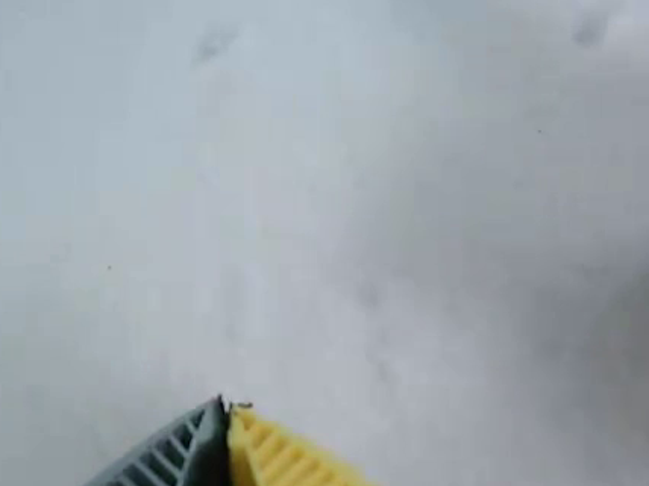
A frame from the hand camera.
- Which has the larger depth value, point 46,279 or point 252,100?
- Point 252,100
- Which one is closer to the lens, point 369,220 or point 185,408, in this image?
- Point 185,408
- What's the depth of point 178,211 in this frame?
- Approximately 0.240 metres
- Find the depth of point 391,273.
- Approximately 0.213 metres
